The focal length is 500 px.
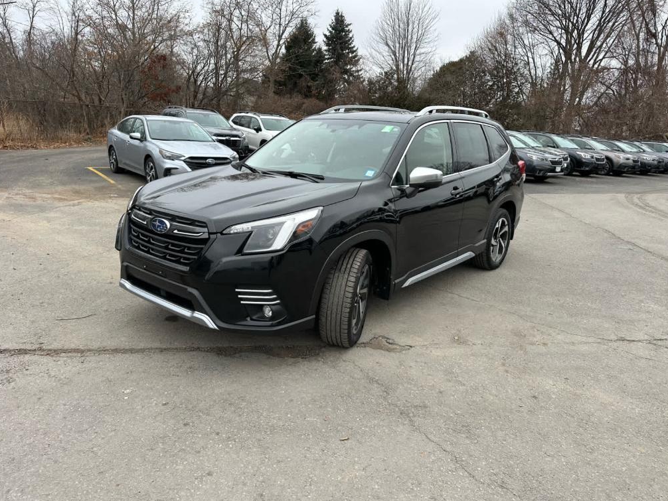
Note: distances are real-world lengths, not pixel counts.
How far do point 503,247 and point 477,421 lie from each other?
11.9 ft

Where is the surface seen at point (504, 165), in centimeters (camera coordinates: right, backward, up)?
(201, -591, 100)

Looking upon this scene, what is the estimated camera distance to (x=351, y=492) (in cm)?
241

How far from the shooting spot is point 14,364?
3.41 metres

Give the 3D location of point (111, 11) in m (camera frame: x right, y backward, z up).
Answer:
(-11.56, -26.12, 12.44)

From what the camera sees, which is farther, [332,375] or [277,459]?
[332,375]

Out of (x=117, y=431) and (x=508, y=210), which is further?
(x=508, y=210)

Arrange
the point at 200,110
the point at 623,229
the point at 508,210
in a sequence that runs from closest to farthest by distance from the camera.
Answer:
the point at 508,210 → the point at 623,229 → the point at 200,110

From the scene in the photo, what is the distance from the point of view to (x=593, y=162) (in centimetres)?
1882

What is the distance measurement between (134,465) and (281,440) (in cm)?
75

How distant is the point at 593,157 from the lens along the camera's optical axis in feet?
61.9

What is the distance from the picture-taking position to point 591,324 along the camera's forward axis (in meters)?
4.67

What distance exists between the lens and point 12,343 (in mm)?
3688

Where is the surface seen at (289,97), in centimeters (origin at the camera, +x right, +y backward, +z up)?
(-378, -4223, 1287)

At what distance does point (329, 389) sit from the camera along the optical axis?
10.8 ft

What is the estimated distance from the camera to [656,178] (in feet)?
71.6

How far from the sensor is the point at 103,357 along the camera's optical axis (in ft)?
11.6

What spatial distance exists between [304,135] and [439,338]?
2.30 m

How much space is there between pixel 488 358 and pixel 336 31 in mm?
48658

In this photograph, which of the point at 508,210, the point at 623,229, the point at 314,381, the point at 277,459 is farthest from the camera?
the point at 623,229

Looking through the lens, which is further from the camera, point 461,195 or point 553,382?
point 461,195

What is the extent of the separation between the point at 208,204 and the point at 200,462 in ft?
5.51

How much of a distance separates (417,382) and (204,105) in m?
33.5
